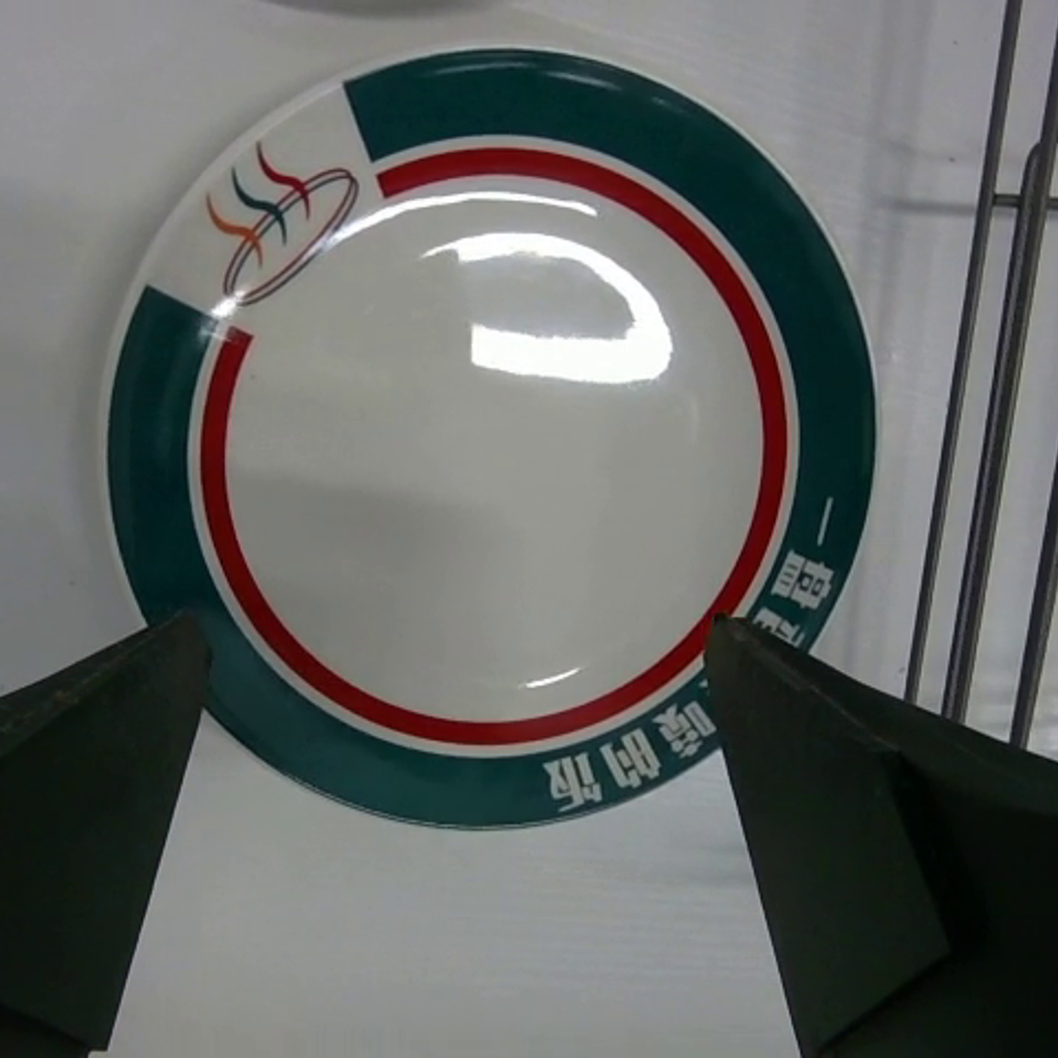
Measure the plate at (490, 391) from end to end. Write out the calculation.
True size ≈ 19.7 cm
Endpoints: (489, 49), (489, 825)
Size in pixels = 825 - 49 = 776 px
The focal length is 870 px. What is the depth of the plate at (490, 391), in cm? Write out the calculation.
Depth = focal length × true size / size in pixels = 870 × 19.7 / 776 = 22.1 cm
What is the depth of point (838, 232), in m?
0.236
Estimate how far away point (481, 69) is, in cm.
19.8
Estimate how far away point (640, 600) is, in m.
0.248
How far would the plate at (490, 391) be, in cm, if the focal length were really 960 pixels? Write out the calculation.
Depth = focal length × true size / size in pixels = 960 × 19.7 / 776 = 24.4 cm
